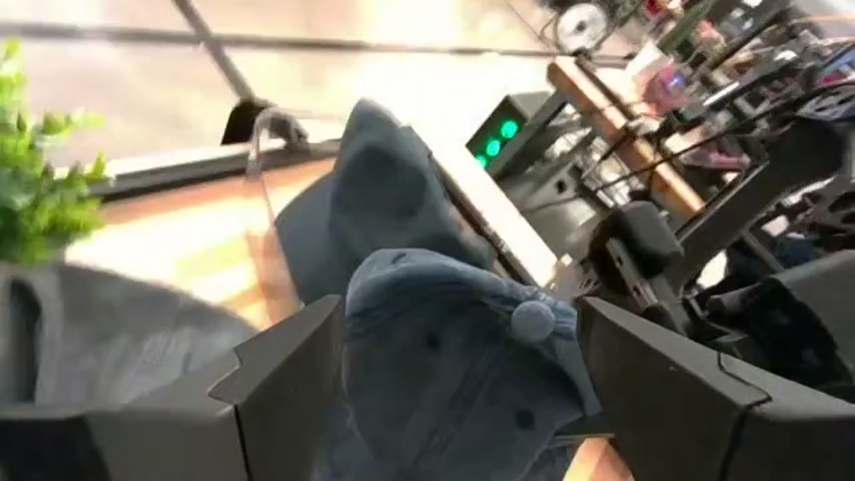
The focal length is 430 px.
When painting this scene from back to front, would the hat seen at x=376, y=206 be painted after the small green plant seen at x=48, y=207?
no

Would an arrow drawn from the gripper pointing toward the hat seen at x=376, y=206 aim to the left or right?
left

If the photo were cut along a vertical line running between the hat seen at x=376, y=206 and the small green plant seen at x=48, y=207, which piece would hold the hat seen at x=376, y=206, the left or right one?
right

